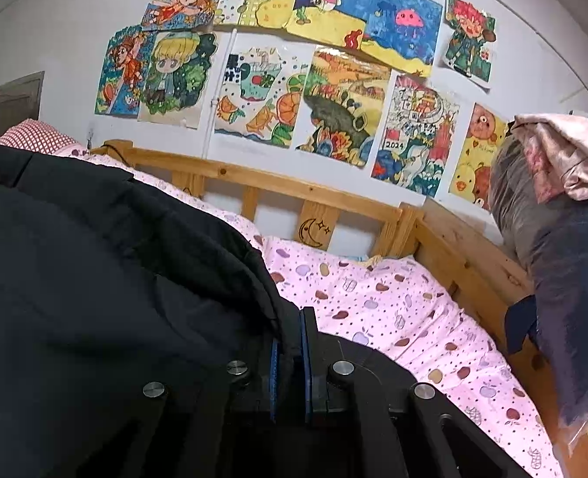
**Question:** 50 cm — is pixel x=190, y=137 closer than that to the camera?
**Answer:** No

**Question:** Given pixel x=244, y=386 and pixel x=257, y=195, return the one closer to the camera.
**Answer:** Pixel x=244, y=386

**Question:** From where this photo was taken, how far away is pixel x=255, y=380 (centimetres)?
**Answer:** About 7.2 cm

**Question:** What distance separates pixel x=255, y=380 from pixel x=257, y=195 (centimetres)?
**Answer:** About 78.7 cm

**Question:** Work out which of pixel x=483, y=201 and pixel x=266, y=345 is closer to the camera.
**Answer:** Pixel x=266, y=345

